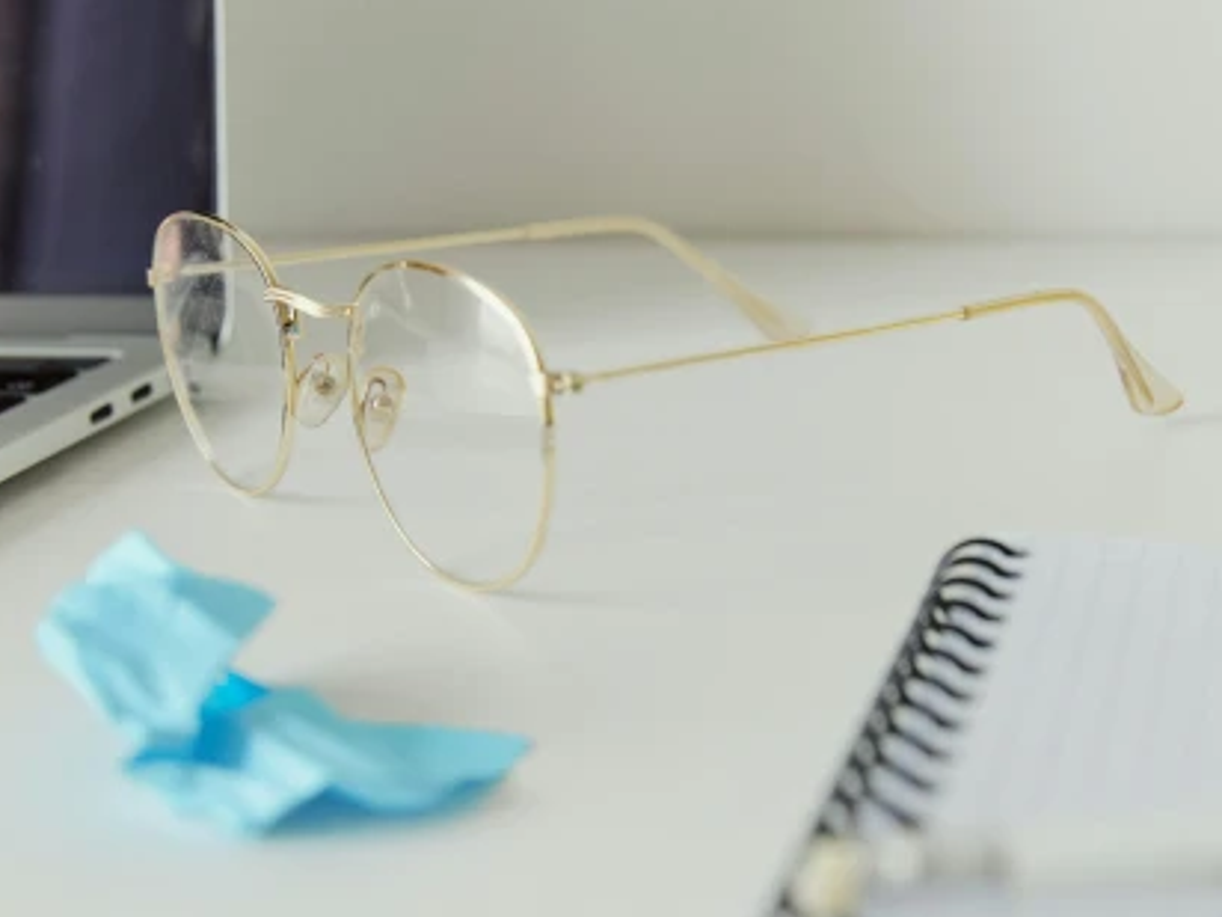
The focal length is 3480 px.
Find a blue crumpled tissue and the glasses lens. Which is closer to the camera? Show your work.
Blue crumpled tissue: pixel (235, 716), depth ≈ 44.4 cm
Glasses lens: pixel (452, 422), depth ≈ 53.1 cm
Depths: 44.4 < 53.1
Closer to the camera: blue crumpled tissue
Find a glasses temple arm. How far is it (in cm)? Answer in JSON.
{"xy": [1119, 345], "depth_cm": 57.7}
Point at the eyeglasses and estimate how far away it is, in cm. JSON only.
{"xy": [452, 372], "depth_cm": 53.0}
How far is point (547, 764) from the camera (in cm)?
44.7
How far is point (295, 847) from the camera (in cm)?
42.8
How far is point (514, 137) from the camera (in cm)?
77.7
